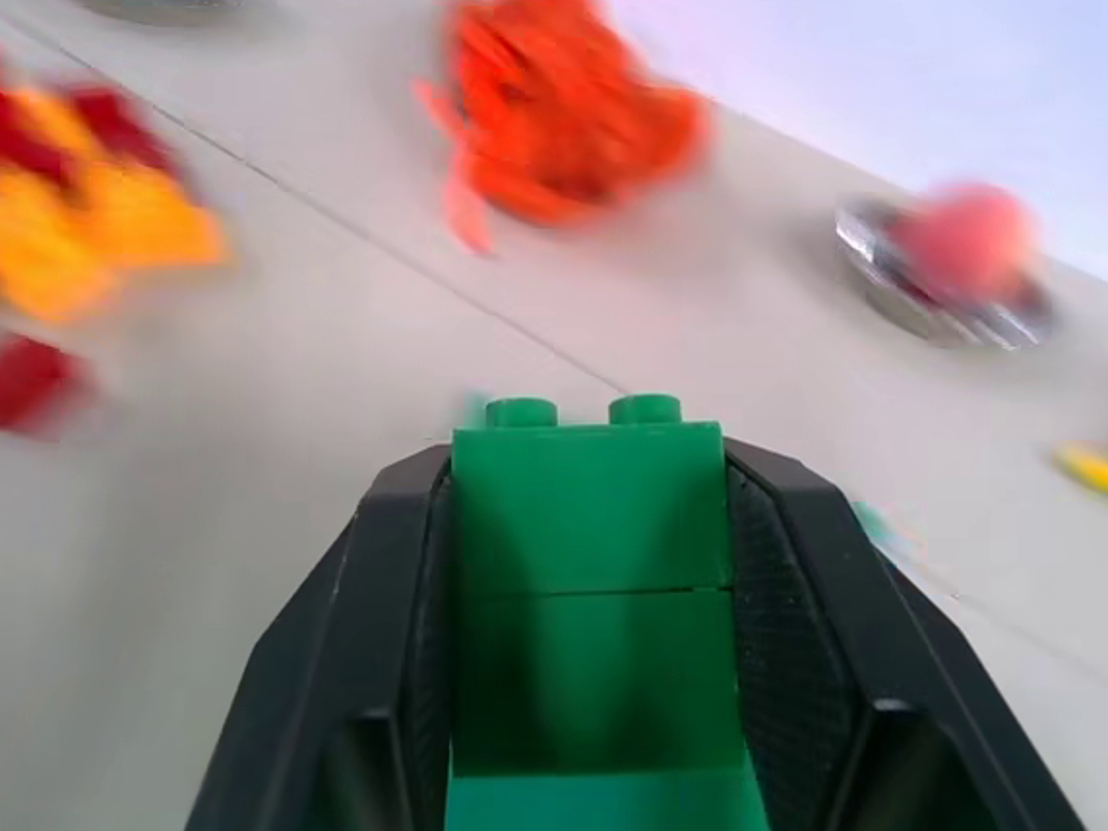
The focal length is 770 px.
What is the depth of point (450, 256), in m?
0.405
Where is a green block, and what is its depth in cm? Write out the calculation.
Position in the image: (601, 680)
Edge pixels: (591, 596), (599, 772)
Span in pixels = √((599 − 591)² + (772 − 596)²) = 176 px
True span ≈ 1.9 cm
Distance from the camera = focal length × true span / span in pixels = 770 × 1.9 / 176 = 8.3 cm
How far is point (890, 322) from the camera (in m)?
0.467
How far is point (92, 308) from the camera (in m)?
0.311
